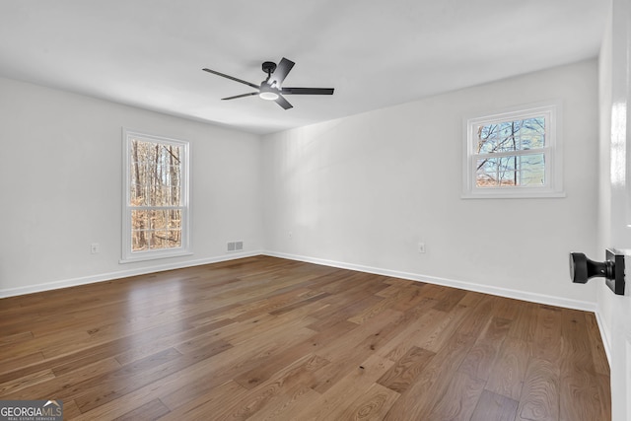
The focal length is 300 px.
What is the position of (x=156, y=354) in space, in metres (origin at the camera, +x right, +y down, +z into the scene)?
(-1.09, 0.98, 2.07)

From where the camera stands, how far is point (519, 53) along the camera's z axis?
2799mm

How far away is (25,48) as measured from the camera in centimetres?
271

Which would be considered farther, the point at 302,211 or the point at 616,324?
the point at 302,211

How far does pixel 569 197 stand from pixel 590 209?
192 millimetres

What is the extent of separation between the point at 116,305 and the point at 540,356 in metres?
3.68

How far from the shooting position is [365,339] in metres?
2.31

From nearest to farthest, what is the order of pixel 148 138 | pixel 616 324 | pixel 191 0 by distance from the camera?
pixel 616 324, pixel 191 0, pixel 148 138

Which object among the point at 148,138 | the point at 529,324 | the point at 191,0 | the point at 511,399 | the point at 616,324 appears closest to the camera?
the point at 616,324

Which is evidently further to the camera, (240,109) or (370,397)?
(240,109)

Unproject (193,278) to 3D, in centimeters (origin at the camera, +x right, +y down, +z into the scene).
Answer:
(-167, 93, 416)

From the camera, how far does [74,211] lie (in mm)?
3814

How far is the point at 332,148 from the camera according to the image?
4949 millimetres

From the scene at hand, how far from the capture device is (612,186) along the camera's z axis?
0.63 m

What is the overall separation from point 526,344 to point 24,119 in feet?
17.7

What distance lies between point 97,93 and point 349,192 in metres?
3.58

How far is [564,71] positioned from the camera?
9.94 ft

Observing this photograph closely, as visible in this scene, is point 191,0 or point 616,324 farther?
point 191,0

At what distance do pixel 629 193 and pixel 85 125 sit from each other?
4.97m

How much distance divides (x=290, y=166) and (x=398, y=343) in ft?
13.1

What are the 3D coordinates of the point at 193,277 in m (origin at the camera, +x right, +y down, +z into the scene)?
(-1.69, 0.93, 4.22)

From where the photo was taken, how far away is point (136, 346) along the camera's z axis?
7.15 feet

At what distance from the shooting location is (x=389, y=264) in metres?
4.27
